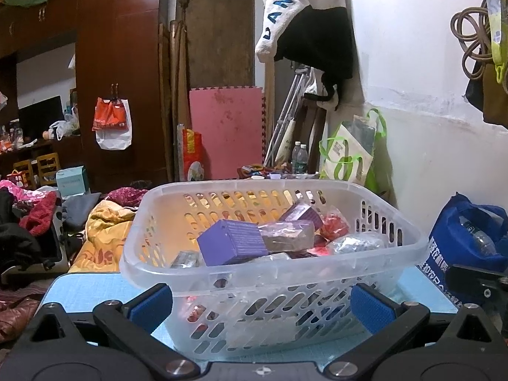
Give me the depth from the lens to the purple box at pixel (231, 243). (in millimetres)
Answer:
Roughly 246 millimetres
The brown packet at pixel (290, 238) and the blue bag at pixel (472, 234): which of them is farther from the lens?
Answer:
The blue bag
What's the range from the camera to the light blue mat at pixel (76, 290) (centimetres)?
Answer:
Roughly 32.1 centimetres
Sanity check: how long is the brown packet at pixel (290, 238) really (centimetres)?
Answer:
Roughly 5.6 centimetres
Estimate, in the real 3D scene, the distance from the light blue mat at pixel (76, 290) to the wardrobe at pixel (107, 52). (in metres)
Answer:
Roughly 2.293 metres
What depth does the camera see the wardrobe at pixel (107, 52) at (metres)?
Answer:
Roughly 1.720 metres
